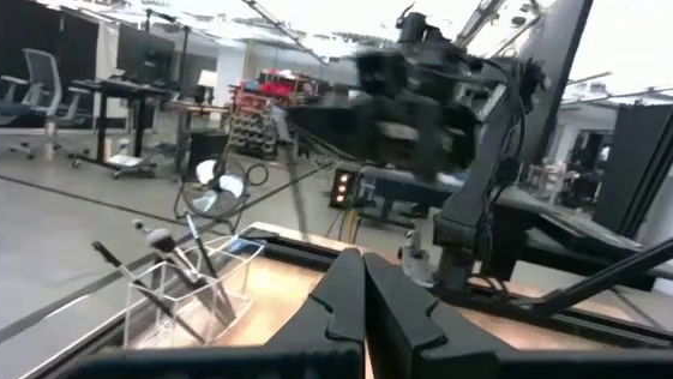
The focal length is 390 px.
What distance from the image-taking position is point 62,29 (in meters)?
3.933

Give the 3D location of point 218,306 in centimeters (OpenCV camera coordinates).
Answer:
(-13.6, 13.5, 44.2)

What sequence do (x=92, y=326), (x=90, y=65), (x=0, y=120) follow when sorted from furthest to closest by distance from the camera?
(x=90, y=65), (x=0, y=120), (x=92, y=326)

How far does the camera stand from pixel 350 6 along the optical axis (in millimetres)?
4776

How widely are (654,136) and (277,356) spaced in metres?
4.404

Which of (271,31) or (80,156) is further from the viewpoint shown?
(271,31)

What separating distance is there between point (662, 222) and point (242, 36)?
481.3 cm

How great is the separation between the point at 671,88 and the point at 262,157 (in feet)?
14.286

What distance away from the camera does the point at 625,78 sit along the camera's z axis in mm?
3817

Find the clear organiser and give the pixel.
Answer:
[190, 286]

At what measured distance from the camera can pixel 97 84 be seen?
3687 millimetres

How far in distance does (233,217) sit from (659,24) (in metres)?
4.218

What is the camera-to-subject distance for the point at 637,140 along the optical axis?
11.444ft

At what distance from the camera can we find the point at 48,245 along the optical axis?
2.284 meters

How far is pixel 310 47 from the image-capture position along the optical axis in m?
4.939

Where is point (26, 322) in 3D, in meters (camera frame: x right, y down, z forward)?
(-1.321, 0.565, 1.603)

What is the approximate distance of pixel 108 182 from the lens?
362.6cm
